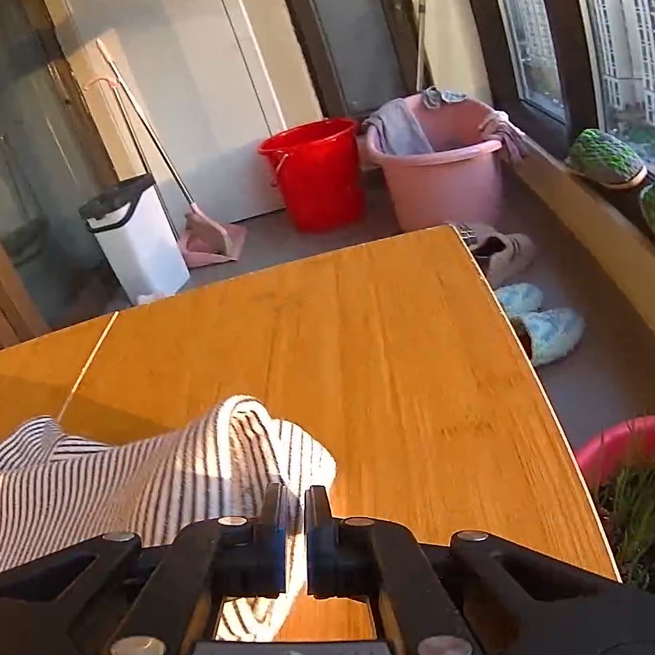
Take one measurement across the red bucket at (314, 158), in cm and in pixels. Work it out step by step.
Actual span ≈ 26.8 cm
Edges: (279, 189), (359, 163)
Apparent span = √((359 - 279)² + (189 - 163)²) = 84 px
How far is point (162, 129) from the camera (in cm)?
173.0
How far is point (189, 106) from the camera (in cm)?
168.2
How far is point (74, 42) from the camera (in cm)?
150.4
